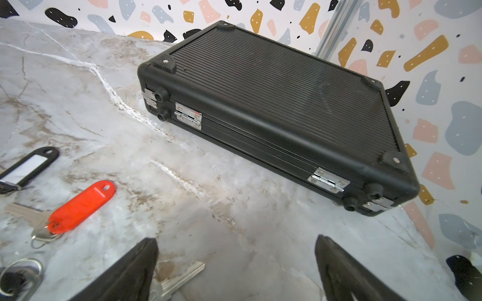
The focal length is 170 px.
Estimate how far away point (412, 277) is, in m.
0.162
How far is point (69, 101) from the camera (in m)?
0.211
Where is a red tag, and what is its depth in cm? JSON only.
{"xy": [76, 210], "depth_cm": 14.0}
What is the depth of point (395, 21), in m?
0.286
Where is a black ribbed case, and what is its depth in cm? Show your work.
Location: (292, 111)
Edge pixels: (166, 50), (413, 169)
Size in the image = √((413 − 166)² + (169 − 50)²) = 274 px
Actual size ≈ 28.2 cm
Distance = focal length × actual size ÷ size in the image = 170 × 28.2 ÷ 274 = 17.5 cm
